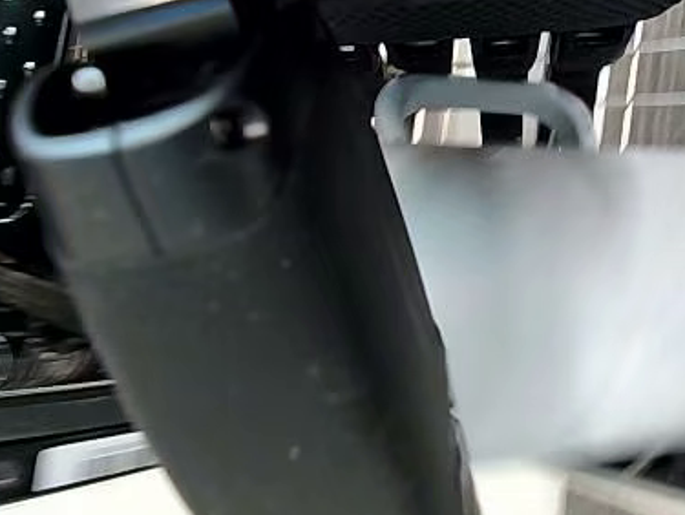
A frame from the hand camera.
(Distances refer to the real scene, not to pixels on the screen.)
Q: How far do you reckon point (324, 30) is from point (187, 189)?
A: 2.9 cm
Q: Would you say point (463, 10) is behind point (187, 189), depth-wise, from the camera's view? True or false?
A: true
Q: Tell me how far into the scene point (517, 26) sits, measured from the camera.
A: 8.2 cm
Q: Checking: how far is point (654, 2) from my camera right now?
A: 6.7 cm
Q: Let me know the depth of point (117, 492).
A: 26.0 cm
